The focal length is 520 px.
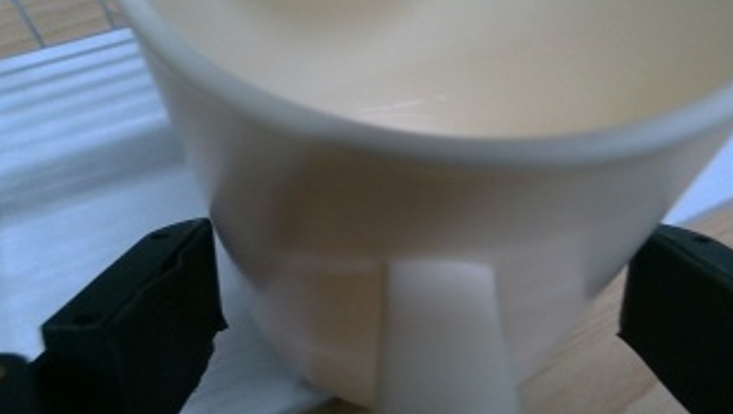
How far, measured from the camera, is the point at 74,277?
0.135 metres

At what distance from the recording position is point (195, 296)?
0.083 m

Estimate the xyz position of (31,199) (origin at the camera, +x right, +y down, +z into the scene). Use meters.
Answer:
(-0.097, -0.002, 0.149)

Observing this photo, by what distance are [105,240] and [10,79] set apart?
8.0 cm

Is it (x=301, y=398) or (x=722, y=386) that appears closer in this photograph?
(x=722, y=386)

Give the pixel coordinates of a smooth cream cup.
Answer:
(459,157)

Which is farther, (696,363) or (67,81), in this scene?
(67,81)

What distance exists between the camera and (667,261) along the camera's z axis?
0.264 ft

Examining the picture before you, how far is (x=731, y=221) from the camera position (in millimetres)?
164

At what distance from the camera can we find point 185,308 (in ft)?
0.261

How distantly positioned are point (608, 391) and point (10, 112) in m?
0.200

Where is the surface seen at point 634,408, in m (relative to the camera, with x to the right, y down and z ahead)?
(0.070, 0.053, 0.132)

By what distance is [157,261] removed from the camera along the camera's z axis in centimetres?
7.6

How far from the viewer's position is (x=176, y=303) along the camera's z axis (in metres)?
0.077

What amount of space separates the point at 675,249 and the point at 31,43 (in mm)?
234

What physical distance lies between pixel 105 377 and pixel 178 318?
0.053 feet

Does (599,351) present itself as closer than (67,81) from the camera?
Yes

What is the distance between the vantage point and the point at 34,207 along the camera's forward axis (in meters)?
0.147
